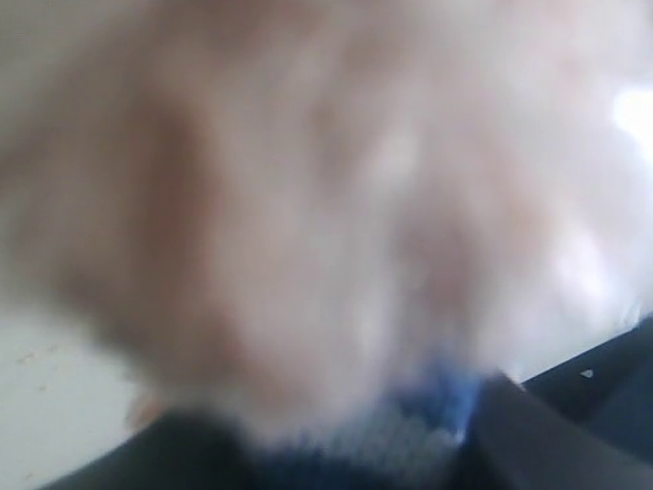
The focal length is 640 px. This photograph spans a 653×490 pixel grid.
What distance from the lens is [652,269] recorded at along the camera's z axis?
1.609 ft

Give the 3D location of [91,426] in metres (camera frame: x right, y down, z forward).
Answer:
(-0.082, 0.063, 0.235)

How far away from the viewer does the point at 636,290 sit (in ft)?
1.577

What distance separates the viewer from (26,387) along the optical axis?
0.719 ft

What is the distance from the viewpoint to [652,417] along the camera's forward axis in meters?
0.497

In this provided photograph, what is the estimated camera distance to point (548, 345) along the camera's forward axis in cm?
41.8

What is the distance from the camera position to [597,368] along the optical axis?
46.8 cm

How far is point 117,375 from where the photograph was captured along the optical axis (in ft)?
0.776

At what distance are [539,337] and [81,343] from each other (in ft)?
0.934

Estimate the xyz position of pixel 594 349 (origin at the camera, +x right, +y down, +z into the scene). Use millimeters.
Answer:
(190, 73, 459)

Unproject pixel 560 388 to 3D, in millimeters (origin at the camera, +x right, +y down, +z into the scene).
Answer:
(158, 96, 439)

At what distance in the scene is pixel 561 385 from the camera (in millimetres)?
440

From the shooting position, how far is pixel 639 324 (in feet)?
1.613
